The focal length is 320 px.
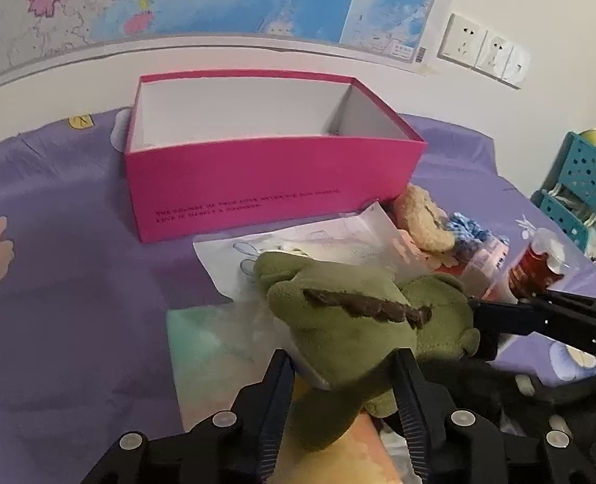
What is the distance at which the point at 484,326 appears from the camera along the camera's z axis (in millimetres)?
161

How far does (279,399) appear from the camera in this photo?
0.093 m

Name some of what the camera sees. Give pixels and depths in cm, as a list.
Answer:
- tissue pack (321, 473): 10.9 cm
- green plush crocodile (358, 321): 11.5 cm
- blue stool (584, 190): 64.5 cm
- open pink box (269, 201): 29.6 cm

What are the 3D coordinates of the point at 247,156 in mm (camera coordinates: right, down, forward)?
(-41, -68, 249)

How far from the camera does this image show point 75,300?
0.215 meters

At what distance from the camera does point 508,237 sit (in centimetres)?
37.9

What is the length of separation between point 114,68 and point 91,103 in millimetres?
56

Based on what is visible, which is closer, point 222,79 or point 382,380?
point 382,380

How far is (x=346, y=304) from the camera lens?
0.378 ft

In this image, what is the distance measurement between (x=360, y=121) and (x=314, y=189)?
0.168 meters

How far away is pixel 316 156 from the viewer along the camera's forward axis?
0.900 feet

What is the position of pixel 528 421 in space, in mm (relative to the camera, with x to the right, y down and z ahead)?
(84, 66, 83)

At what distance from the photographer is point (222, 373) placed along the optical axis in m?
0.140

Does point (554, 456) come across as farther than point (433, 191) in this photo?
No

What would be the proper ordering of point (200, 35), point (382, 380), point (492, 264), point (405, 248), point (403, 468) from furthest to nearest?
point (200, 35) > point (405, 248) > point (492, 264) > point (403, 468) > point (382, 380)

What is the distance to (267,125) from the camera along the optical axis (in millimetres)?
422

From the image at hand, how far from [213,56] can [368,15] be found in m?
0.222

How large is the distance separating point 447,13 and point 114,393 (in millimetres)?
624
